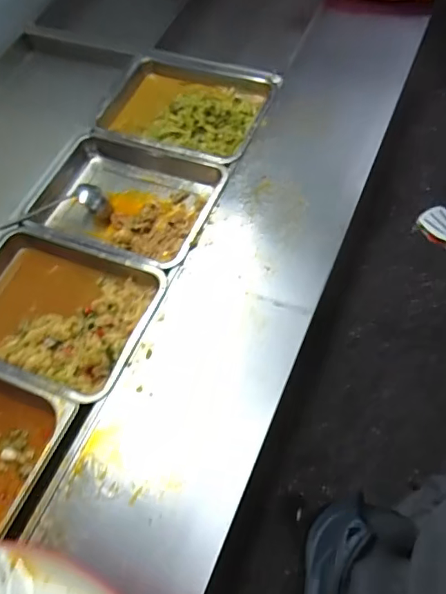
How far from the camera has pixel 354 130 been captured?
3.422ft

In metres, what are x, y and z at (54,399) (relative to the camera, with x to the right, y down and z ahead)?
(-0.253, 0.155, 0.756)

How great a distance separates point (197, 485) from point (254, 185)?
0.54 meters

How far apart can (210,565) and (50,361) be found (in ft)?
1.32

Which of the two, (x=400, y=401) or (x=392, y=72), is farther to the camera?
(x=400, y=401)

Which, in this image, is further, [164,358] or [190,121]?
[190,121]

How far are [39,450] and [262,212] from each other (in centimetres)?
55.0

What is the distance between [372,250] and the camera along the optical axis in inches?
66.34

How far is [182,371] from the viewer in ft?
2.55

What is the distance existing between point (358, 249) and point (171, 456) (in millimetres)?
1178

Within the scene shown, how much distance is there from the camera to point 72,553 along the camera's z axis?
661 millimetres

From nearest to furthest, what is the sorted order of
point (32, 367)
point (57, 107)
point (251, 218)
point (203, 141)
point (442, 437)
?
point (32, 367), point (251, 218), point (203, 141), point (57, 107), point (442, 437)

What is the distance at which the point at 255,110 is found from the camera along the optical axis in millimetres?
1063

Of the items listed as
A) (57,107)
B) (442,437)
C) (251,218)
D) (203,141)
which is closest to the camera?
(251,218)

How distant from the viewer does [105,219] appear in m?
0.98

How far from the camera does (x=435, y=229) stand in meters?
0.70

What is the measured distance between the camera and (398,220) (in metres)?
1.74

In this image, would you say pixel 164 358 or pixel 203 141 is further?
pixel 203 141

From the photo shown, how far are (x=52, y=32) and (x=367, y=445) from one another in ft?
4.43

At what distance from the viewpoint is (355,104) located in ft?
3.41

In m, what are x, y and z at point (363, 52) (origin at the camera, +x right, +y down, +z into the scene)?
(0.291, -0.504, 1.033)

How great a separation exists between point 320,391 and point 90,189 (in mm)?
909

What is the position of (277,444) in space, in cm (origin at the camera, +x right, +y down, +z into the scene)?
(15.8, 43.1, 143.1)
